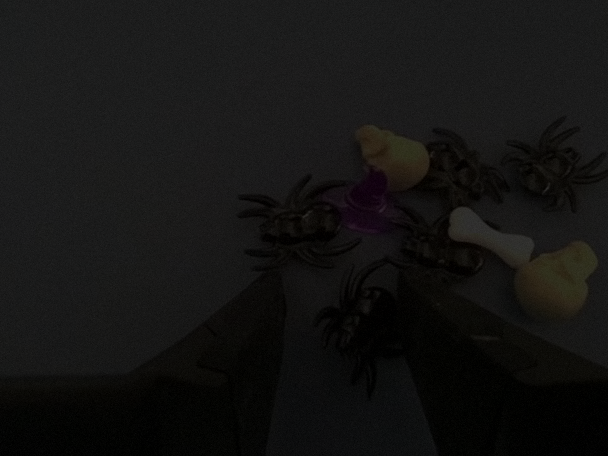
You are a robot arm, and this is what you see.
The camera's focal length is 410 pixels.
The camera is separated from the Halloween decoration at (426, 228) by 11.2cm.
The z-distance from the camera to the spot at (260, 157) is 12.1cm.
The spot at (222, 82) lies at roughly 13.0cm from the camera.
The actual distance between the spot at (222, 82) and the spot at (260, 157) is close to 3.0cm.
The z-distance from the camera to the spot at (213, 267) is 10.8cm.
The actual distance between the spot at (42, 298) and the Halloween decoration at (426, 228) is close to 10.2cm.
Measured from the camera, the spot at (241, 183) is 11.7cm away.
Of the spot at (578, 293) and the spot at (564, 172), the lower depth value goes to the spot at (578, 293).
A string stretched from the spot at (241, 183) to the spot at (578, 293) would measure 9.0cm.
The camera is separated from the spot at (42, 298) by 10.4cm.
